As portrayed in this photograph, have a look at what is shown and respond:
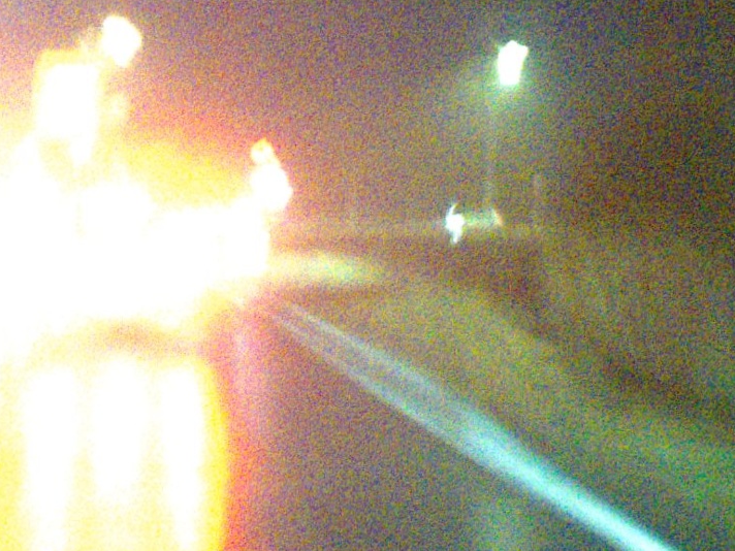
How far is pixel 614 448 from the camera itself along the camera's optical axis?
10.4 metres

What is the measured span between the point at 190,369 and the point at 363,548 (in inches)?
379

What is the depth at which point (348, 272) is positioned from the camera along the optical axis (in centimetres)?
3211

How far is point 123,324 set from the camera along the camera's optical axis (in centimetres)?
1639

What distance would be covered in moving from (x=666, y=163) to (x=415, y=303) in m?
5.92

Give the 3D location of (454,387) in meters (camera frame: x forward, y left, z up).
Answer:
(13.73, -0.71, -0.86)

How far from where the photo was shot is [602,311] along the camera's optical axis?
2055cm

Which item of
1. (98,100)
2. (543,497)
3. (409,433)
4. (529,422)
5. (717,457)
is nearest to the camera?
(543,497)

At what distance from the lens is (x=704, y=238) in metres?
17.4

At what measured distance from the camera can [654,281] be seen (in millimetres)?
18305

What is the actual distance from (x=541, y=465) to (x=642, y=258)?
979cm

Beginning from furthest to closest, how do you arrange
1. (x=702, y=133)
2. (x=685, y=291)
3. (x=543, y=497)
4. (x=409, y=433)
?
(x=702, y=133) → (x=685, y=291) → (x=409, y=433) → (x=543, y=497)

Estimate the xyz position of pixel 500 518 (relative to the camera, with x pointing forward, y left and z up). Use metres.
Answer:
(8.10, -0.63, -1.11)

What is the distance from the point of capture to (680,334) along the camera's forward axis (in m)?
16.9

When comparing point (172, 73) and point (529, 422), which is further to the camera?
point (172, 73)

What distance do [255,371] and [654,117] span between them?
709 cm

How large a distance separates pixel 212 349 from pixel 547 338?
5.72 meters

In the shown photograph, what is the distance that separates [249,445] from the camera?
10.0 meters

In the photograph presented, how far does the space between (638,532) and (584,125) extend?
14.8 meters

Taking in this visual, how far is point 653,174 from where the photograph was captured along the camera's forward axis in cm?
1919

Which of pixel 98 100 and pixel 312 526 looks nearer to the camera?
pixel 312 526

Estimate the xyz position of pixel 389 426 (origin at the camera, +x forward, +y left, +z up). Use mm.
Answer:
(11167, -140, -953)

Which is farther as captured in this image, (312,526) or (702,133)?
(702,133)
